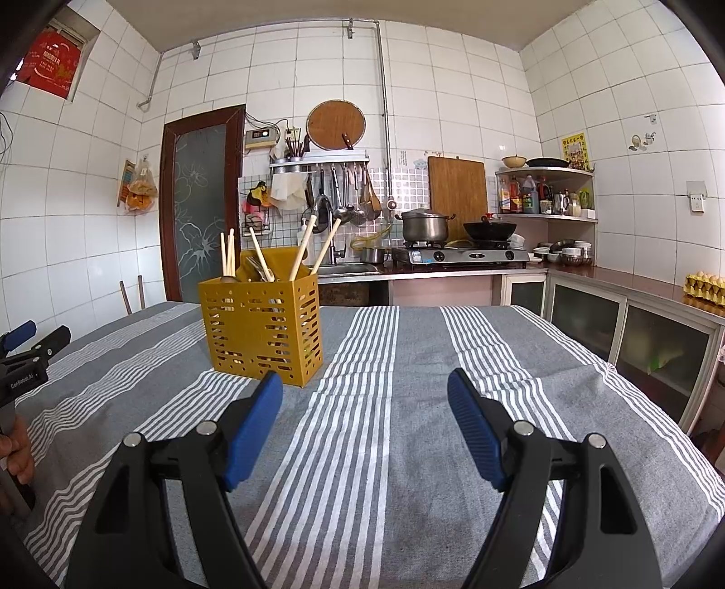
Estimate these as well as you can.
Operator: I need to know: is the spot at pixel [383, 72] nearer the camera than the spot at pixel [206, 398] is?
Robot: nope
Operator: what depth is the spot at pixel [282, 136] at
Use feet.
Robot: 4.8 ft
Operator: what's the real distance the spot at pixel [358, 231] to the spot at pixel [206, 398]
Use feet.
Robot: 4.8 ft
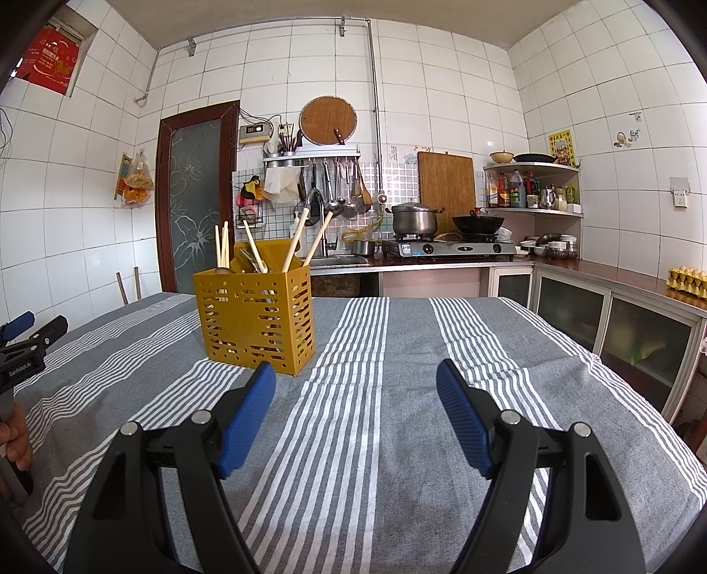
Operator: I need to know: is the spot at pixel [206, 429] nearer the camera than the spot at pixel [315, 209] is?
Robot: yep
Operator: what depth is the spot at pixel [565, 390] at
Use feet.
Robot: 0.7 ft
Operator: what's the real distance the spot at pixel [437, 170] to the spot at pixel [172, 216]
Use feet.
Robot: 6.0 ft
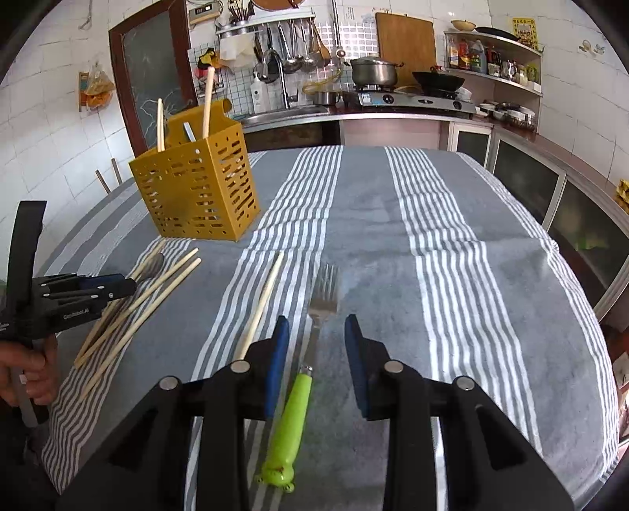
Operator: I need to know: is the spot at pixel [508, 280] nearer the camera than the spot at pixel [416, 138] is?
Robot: yep
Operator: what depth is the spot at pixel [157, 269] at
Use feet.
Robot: 0.8 ft
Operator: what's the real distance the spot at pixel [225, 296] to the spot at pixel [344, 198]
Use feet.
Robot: 0.7 ft
